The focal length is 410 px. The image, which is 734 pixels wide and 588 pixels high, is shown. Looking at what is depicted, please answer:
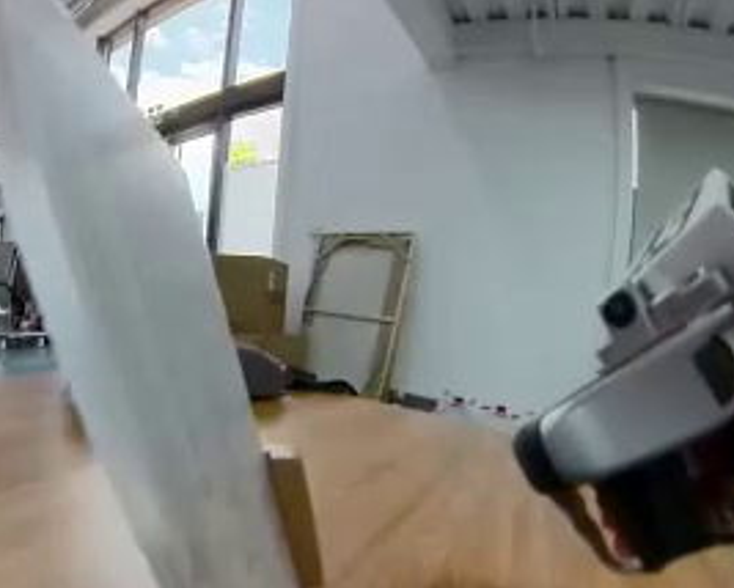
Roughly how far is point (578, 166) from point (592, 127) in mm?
254

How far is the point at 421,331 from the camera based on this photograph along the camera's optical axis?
266.7 cm

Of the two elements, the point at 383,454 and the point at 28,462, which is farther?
the point at 383,454

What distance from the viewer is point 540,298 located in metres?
2.439

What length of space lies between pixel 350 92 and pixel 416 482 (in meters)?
3.185

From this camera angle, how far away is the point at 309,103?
127.08 inches

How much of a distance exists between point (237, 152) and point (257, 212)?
68.0 centimetres

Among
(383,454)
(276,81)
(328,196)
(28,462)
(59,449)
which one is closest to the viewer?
(28,462)

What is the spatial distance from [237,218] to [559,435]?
12.823 feet

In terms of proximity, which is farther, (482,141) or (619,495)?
(482,141)

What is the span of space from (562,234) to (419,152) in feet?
3.301

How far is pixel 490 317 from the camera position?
2524mm

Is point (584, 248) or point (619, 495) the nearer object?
point (619, 495)

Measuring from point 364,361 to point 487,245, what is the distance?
1.016 metres

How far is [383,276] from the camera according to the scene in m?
2.773

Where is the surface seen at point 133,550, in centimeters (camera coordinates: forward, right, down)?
(16.5, -12.1, 13.2)

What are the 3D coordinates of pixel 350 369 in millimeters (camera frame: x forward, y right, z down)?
(2680, -97, 478)

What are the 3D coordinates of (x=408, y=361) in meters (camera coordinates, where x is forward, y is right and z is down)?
(2.664, 0.266, 0.414)

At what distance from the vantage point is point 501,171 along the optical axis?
2.629 metres

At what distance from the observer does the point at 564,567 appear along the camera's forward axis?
225 mm

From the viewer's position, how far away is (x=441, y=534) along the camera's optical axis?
24.9 cm

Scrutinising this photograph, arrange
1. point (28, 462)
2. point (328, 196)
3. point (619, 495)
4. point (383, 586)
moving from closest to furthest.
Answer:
point (619, 495), point (383, 586), point (28, 462), point (328, 196)

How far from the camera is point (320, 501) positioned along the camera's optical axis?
27.1 cm
